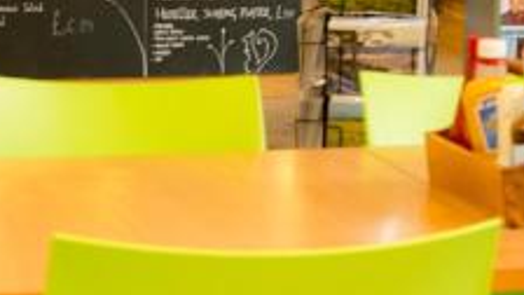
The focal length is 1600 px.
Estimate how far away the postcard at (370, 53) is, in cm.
429.3
